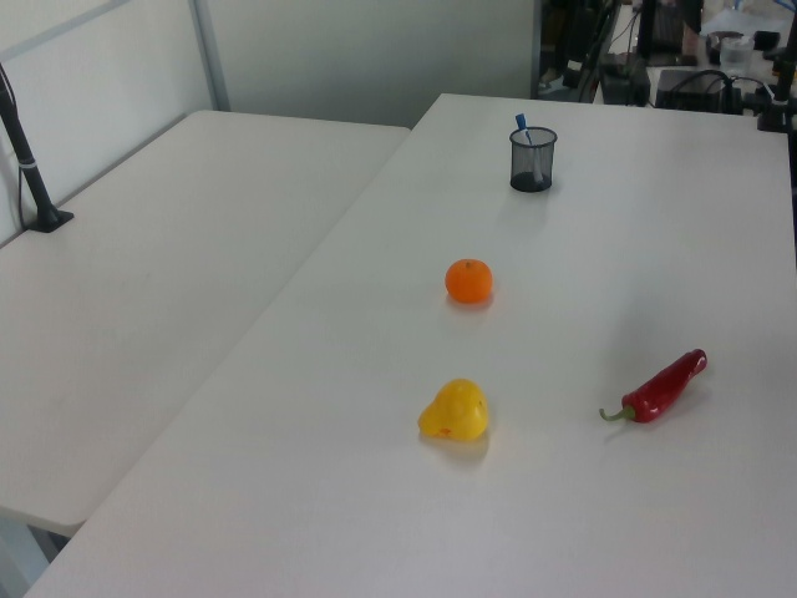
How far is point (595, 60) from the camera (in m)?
1.067
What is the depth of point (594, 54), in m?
1.064
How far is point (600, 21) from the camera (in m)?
0.974
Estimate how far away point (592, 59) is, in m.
1.069
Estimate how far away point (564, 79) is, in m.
1.006
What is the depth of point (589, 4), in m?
0.956
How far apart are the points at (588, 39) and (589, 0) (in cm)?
5.3
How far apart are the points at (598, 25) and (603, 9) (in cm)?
2.1
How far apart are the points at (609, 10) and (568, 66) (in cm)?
9.0
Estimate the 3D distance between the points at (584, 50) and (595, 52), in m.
0.122
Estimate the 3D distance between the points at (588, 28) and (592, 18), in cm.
1.2
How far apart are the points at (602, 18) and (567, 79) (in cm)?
8.5
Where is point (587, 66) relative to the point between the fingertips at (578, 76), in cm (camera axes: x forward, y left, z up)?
3.2, -2.0, 2.3
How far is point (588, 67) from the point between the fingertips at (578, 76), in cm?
4.4
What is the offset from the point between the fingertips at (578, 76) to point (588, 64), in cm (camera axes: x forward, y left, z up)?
2.9, -2.1, 2.6
